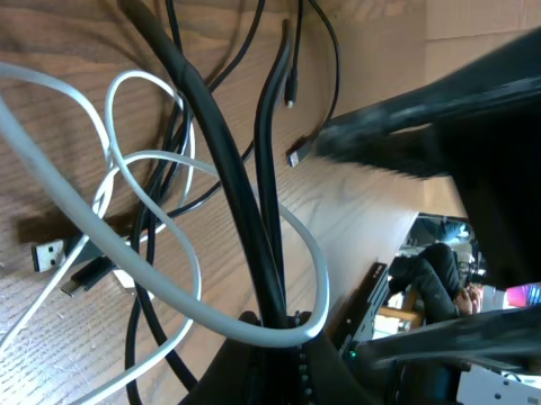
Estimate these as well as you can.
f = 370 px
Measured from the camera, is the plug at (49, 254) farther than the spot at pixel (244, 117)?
No.
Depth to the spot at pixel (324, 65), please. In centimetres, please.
~39.6cm.
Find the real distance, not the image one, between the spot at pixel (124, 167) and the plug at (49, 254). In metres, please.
~0.056m.
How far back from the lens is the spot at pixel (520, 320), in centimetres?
~8.3cm.
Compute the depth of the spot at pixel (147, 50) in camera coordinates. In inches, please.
~8.4in.
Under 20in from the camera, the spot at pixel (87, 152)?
Yes.
